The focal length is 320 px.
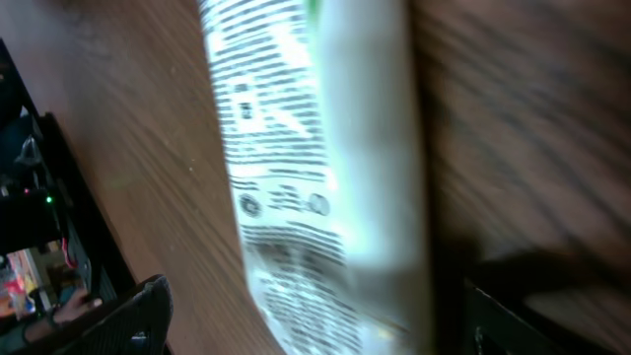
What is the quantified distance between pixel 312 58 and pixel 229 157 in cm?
4.1

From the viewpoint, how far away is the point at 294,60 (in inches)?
2.67

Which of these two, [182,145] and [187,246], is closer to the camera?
[182,145]

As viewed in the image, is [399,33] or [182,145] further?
[182,145]

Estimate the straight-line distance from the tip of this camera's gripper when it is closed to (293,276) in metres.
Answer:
0.007

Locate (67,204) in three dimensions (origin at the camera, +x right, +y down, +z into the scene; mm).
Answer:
(-275, 32, 355)

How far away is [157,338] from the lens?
8.7 cm

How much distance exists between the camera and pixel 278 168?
8.2cm

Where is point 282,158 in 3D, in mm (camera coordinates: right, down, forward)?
(-8, -4, 80)

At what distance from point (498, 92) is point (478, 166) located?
19 mm

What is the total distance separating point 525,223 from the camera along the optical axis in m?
0.08

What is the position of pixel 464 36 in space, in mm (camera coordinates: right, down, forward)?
(39, -36, 81)

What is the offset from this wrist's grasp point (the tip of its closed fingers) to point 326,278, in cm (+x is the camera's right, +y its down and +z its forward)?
(0.4, -0.7, -0.8)

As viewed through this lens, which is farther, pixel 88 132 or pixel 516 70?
pixel 88 132

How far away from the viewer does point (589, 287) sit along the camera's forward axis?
2.93 inches

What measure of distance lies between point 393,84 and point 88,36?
1.039 ft

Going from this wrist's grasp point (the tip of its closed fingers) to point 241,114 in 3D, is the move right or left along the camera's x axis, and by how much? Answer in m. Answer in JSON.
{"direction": "left", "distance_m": 0.018}

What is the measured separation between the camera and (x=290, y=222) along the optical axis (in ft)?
0.29

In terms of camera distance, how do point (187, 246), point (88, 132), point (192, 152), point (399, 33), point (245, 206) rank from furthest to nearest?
1. point (88, 132)
2. point (187, 246)
3. point (192, 152)
4. point (245, 206)
5. point (399, 33)

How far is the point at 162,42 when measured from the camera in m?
0.19

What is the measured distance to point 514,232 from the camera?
83mm

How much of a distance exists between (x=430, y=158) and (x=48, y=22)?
1.496 feet

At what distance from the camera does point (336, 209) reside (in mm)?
77

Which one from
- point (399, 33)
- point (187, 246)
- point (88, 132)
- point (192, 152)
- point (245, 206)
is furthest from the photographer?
point (88, 132)

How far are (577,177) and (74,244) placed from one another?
0.44 meters

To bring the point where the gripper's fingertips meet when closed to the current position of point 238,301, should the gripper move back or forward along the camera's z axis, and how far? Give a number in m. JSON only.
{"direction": "forward", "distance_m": 0.096}

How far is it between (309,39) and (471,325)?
0.08 metres
